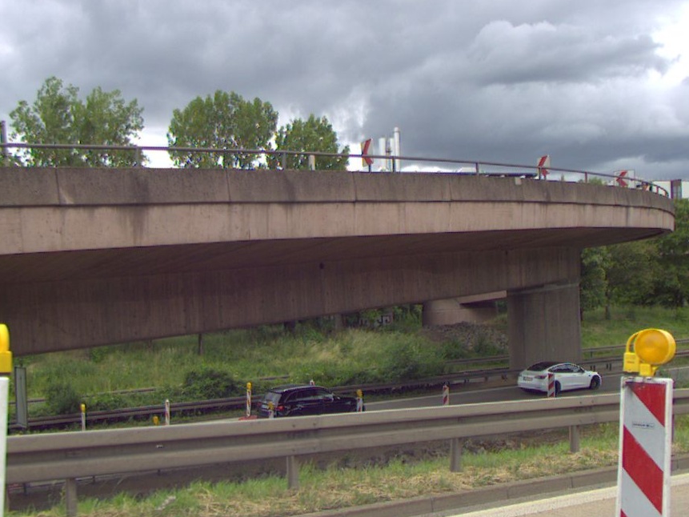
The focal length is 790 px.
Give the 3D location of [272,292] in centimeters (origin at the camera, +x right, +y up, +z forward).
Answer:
(-177, -79, 1915)

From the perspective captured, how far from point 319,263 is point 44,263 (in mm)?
8316

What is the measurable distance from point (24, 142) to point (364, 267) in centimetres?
1199

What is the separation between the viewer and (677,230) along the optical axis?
3056 inches

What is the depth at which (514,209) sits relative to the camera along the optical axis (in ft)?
64.7

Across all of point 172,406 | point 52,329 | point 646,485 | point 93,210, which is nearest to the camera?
point 646,485

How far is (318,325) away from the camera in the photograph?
6369 centimetres

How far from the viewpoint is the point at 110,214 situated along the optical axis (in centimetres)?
1185

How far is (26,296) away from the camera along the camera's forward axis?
14.8 meters

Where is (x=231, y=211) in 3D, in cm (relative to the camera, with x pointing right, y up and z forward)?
(-194, 77, 1341)

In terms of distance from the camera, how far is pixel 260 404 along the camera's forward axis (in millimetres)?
29559

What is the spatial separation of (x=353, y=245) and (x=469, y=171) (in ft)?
10.4

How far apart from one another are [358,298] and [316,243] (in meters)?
4.38

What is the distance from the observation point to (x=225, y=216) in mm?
13316

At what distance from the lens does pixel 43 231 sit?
11.1 meters

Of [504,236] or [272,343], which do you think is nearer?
[504,236]

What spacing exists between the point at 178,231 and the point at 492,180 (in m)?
8.89

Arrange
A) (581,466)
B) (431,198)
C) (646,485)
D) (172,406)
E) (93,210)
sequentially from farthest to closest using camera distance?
(172,406) → (431,198) → (93,210) → (581,466) → (646,485)

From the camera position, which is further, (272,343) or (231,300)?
(272,343)

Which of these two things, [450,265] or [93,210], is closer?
[93,210]

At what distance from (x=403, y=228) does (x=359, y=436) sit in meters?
9.94

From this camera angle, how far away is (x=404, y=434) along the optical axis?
733 centimetres

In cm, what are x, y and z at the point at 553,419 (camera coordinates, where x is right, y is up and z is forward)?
(226, -170, 880)
